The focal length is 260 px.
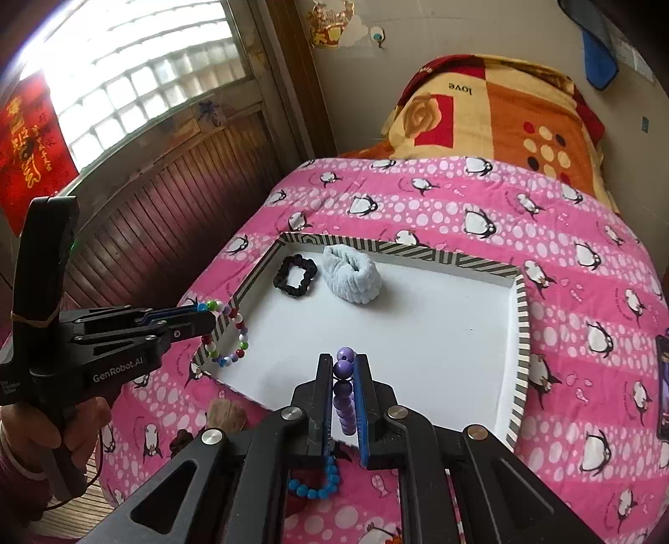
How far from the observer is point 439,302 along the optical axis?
0.913ft

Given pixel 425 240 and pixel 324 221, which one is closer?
pixel 425 240

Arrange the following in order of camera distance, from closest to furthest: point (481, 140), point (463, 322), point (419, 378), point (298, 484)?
point (298, 484), point (419, 378), point (463, 322), point (481, 140)

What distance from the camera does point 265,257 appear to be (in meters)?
0.345

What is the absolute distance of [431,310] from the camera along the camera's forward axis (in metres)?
0.274

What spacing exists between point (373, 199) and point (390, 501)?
0.424 metres

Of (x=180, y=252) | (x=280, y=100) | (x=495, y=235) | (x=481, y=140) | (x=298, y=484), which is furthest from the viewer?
(x=280, y=100)

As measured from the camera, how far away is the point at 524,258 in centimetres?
28.5

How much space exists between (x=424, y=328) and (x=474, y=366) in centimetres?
6.9

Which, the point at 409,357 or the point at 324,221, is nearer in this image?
the point at 409,357

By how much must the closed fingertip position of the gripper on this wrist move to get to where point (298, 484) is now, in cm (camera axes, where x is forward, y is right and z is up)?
(4.8, -3.4, -12.5)

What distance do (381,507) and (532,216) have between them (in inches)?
17.14

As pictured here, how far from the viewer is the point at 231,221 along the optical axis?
595 millimetres

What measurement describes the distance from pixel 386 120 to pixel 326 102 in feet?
0.689

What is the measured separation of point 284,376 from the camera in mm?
263

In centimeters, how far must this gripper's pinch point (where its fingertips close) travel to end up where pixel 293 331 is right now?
17.6

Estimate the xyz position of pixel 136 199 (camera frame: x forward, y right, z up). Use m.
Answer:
(0.354, -0.379, 0.185)

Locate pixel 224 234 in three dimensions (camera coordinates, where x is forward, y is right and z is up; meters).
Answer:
(0.587, -0.280, 0.156)

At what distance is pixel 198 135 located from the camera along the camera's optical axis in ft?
1.356

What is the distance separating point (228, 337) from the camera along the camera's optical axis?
301mm

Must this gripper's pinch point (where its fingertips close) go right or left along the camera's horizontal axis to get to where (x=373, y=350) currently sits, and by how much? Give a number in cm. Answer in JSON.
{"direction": "right", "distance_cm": 3.6}

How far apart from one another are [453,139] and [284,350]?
1.597ft

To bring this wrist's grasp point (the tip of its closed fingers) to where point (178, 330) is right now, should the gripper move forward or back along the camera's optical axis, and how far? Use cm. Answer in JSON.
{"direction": "forward", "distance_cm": 2.4}

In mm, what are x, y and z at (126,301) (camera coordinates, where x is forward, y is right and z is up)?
(386, -419, -10)

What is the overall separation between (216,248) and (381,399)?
0.603 metres

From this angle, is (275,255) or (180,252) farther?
(180,252)

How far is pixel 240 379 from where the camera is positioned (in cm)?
27.0
